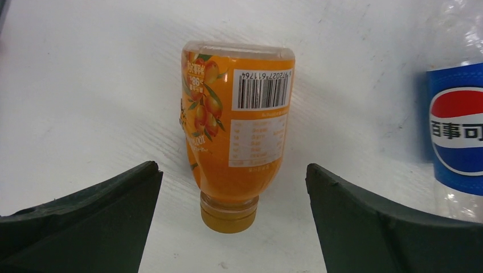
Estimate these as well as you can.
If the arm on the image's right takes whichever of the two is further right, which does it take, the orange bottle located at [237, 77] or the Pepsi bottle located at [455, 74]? the Pepsi bottle
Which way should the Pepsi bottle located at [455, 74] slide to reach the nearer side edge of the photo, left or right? right
